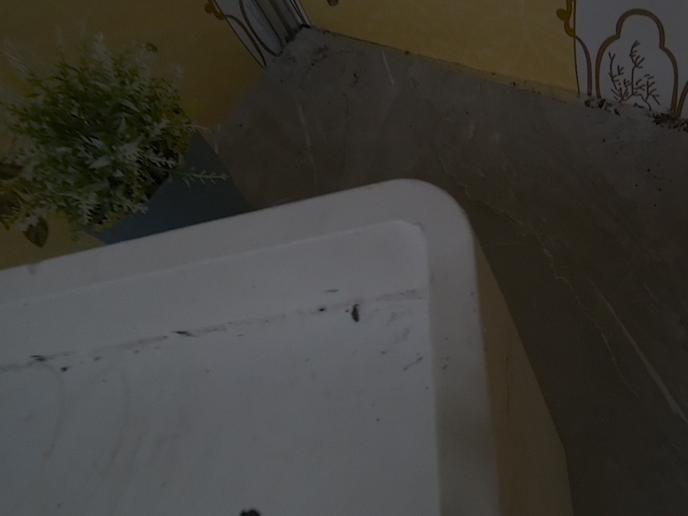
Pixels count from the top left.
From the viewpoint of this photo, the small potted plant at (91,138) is 16.1 inches away.
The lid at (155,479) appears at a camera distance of 7.5 inches.
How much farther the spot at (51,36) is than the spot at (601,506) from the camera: 12.0 inches.
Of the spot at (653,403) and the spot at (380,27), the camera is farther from the spot at (380,27).
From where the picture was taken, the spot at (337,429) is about 6.9 inches away.
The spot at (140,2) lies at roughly 25.5 inches from the camera.
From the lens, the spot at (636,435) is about 12.4 inches away.
